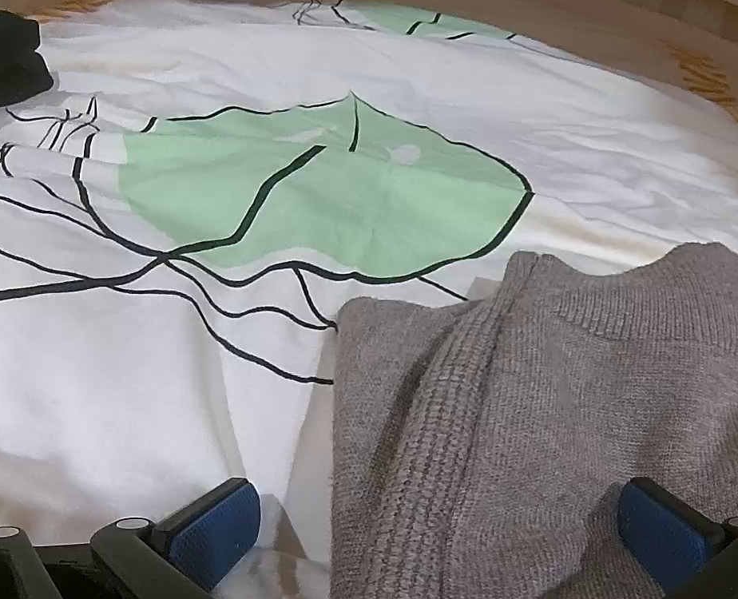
Who's farther from the camera here, the folded grey knit sweater at (x=605, y=394) or the bed at (x=726, y=154)?
(A) the bed (B) the folded grey knit sweater

A

Estimate the real-world distance between the spot at (x=586, y=585) and the folded grey knit sweater at (x=605, y=394).
(A) 5.4 centimetres (B) 18.8 centimetres (C) 2.9 centimetres (D) 10.1 centimetres

A

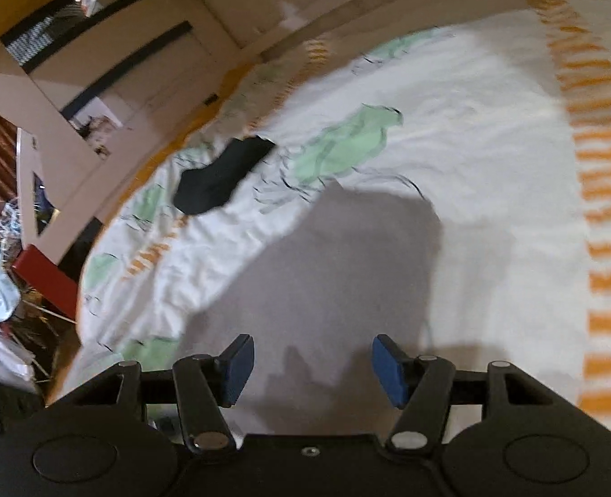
Who's farther from the camera here, the spot at (x=447, y=62) or the spot at (x=412, y=372)?
(A) the spot at (x=447, y=62) (B) the spot at (x=412, y=372)

A

Estimate the real-world distance between the spot at (x=128, y=57) and the spot at (x=134, y=176).
(A) 51.8 centimetres (B) 35.5 centimetres

A

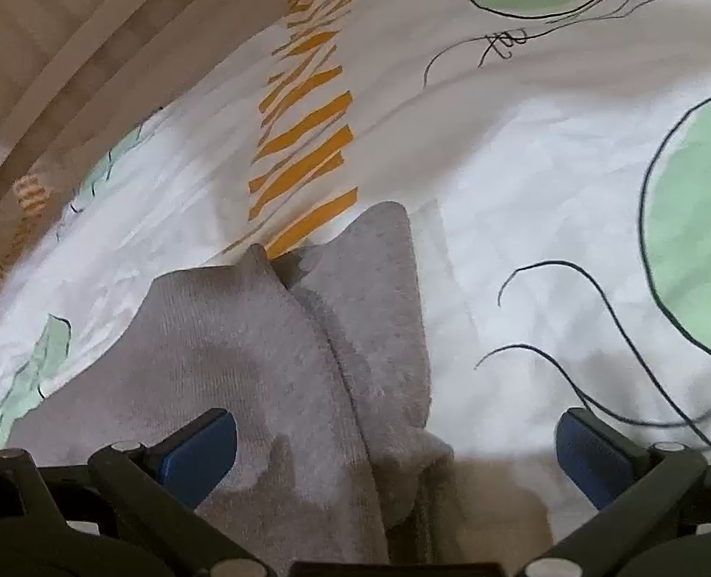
Who's farther from the camera here, the spot at (x=539, y=315) or the bedsheet at (x=537, y=168)?
(A) the spot at (x=539, y=315) (B) the bedsheet at (x=537, y=168)

B

Estimate the real-world distance between the spot at (x=539, y=315) and the spot at (x=584, y=365).
(A) 4.6 centimetres (B) 2.7 centimetres

B

